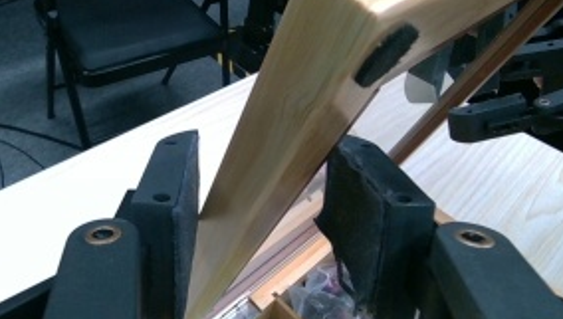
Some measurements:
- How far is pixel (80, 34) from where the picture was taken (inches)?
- 37.5 inches.
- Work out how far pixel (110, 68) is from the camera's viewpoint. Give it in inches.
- 36.5 inches.
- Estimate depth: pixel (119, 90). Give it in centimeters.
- 149.4 centimeters.
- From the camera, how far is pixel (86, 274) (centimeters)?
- 5.9 centimeters.
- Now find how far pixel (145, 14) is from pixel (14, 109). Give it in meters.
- 0.647 meters.
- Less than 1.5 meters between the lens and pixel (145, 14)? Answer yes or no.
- Yes.
